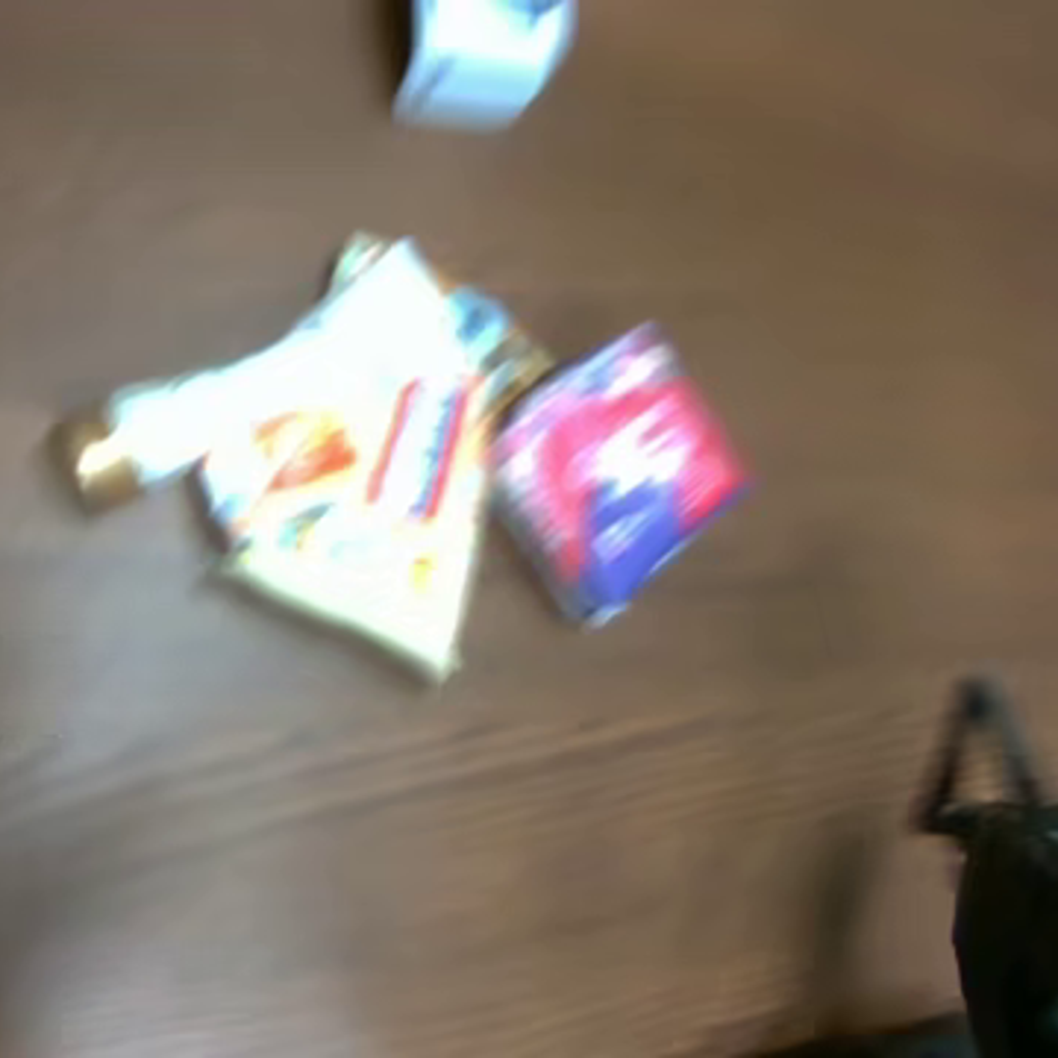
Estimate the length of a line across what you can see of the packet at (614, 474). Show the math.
Physical span ≈ 12.0 cm
Endpoints: (551, 377), (668, 557)
Span in pixels = √((668 − 551)² + (557 − 377)²) = 215 px
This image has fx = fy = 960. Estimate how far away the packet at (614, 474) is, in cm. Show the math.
Distance from the camera = focal length × physical span ÷ span in pixels = 960 × 12.0 ÷ 215 = 53.6 cm
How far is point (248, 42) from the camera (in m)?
0.540
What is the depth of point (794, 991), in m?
0.594
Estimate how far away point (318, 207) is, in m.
0.543
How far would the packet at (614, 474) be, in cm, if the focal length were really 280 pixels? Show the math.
Distance from the camera = focal length × physical span ÷ span in pixels = 280 × 12.0 ÷ 215 = 15.6 cm
